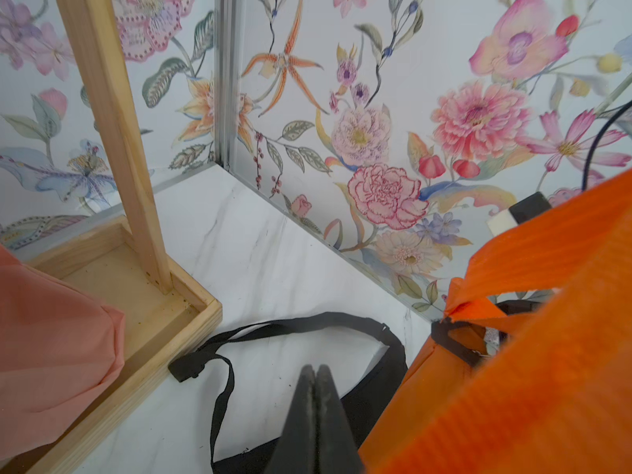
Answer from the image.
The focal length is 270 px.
Q1. Depth estimate for the spot at pixel <102, 123>, please.
A1. 24.9 centimetres

Q2. Depth estimate for the spot at pixel <303, 170>, please.
A2. 60.9 centimetres

Q3. Depth estimate for the spot at pixel <100, 45>, please.
A3. 19.2 centimetres

Q4. Depth estimate for the spot at pixel <56, 64>, please.
A4. 36.9 centimetres

Q5. Depth estimate for the spot at pixel <30, 279>, please.
A5. 30.3 centimetres

Q6. Depth estimate for the spot at pixel <130, 387>, please.
A6. 31.6 centimetres

Q7. How far is the spot at pixel <195, 129> from me, looking through this camera?
A7. 61.6 centimetres

